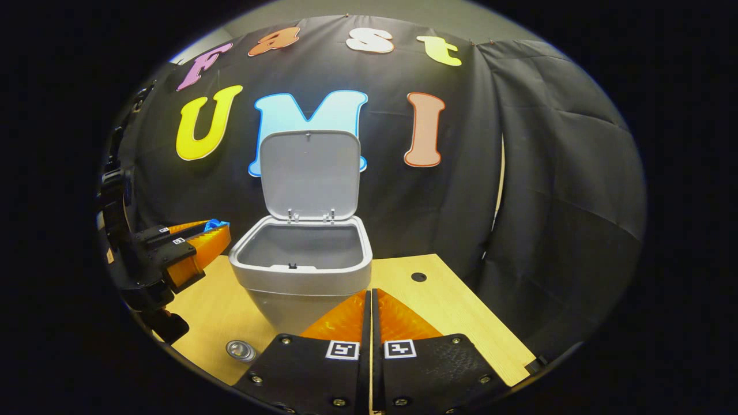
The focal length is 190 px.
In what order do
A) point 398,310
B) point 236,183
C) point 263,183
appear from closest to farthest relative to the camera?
point 398,310 → point 263,183 → point 236,183

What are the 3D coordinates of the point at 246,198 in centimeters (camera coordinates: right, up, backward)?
(-38.6, 5.2, -47.8)

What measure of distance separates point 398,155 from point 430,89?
0.319m

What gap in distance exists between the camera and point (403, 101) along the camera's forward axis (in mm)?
477

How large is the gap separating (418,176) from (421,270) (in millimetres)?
371

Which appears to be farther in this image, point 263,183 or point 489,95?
point 489,95

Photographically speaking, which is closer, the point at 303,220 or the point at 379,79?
the point at 303,220

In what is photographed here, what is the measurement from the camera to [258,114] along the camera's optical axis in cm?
39.9

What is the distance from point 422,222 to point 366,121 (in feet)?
1.437

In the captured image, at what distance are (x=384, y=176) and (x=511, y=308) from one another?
29.79 inches

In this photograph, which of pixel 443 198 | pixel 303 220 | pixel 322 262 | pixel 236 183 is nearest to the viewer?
pixel 303 220

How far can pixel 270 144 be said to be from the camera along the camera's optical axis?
27.2 cm

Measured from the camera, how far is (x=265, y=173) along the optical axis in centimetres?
29.7

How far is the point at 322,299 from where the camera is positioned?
202mm

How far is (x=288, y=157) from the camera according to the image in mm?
292

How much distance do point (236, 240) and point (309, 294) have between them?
0.517 meters

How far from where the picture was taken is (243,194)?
47.1 cm

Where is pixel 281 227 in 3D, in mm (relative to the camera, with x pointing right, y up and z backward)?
(-180, -33, -340)

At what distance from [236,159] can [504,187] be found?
0.911m

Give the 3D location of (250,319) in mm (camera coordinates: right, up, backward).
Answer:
(-306, -305, -317)

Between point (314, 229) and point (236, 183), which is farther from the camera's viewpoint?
point (236, 183)

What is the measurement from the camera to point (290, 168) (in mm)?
302

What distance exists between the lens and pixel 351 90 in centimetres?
43.7
